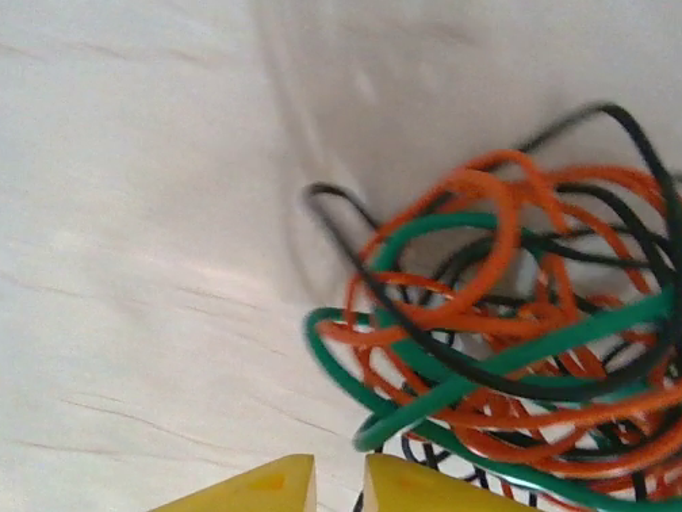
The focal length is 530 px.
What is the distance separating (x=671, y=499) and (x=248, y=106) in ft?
0.339

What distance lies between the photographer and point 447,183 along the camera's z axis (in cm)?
10.0

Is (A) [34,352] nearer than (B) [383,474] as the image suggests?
No

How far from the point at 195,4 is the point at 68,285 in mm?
66

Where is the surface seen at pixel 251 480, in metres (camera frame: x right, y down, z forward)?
(-0.013, 0.034, 0.078)

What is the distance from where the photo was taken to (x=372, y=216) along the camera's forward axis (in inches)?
4.18

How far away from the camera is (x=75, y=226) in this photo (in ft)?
0.365

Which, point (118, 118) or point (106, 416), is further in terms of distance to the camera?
point (106, 416)

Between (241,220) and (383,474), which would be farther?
(241,220)

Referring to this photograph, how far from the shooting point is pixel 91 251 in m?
0.114

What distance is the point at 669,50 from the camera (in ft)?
0.299

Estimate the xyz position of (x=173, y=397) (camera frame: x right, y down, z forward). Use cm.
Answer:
(-4.1, 3.5, 12.8)

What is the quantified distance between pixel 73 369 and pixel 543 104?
11.9cm

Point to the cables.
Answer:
(541,348)

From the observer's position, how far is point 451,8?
9.1 cm

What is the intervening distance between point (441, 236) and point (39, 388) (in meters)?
0.105

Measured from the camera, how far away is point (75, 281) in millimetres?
117

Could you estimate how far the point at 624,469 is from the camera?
90 millimetres
